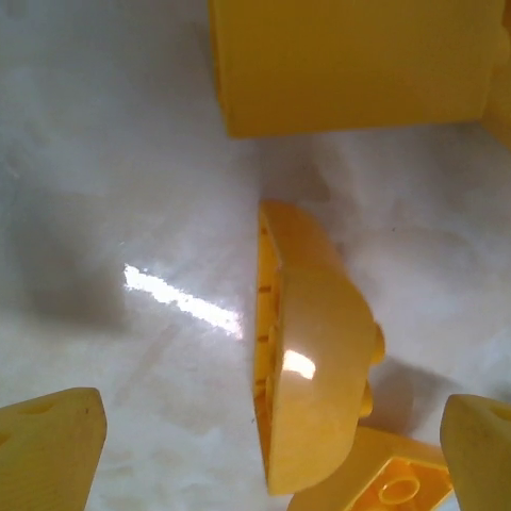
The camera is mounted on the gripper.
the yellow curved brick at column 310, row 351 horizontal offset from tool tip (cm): right: 0.7
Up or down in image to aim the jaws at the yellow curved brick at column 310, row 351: up
